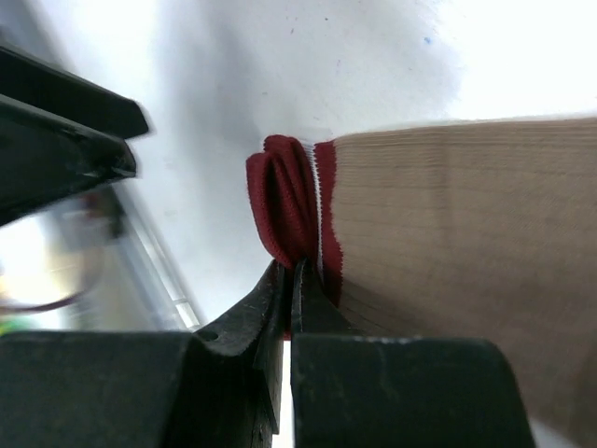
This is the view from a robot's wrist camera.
Input: How far from the spot at pixel 264,276 is the spot at pixel 575,102?
[A] 90.5 cm
[B] 9.4 cm
[C] 42.5 cm
[D] 20.0 cm
Output: B
Input: The spot at pixel 264,276 is how far from the camera?
[A] 12.1 cm
[B] 54.2 cm
[C] 32.9 cm
[D] 20.0 cm
Output: A
Input: Range to the spot at pixel 513,112?
[A] 8.4 cm
[B] 4.1 cm
[C] 17.3 cm
Output: A
Input: how far away is the spot at pixel 578,202 from the camera in this shot
[A] 1.7 cm
[B] 7.9 cm
[C] 3.6 cm
Output: B
Input: whats closer to the camera the spot at pixel 1,224 or the spot at pixel 188,119
[A] the spot at pixel 1,224
[B] the spot at pixel 188,119
Output: A
Input: depth from camera for the spot at pixel 575,102
[A] 7.5 cm
[B] 16.2 cm
[C] 3.5 cm
Output: A
Input: What's the z-distance of the spot at pixel 372,28 from the camera?
[A] 3.2 cm
[B] 5.8 cm
[C] 10.5 cm
[D] 1.8 cm
Output: C
